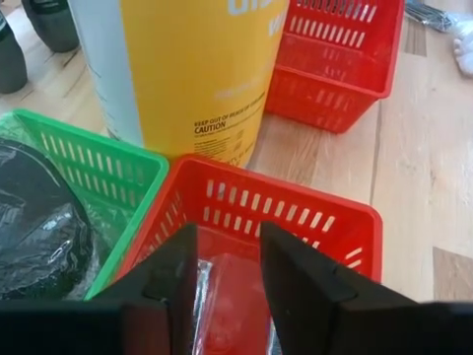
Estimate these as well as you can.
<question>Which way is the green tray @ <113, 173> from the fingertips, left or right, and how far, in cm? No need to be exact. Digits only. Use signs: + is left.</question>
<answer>7</answer>
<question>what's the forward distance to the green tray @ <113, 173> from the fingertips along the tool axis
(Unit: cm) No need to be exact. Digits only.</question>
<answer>10</answer>
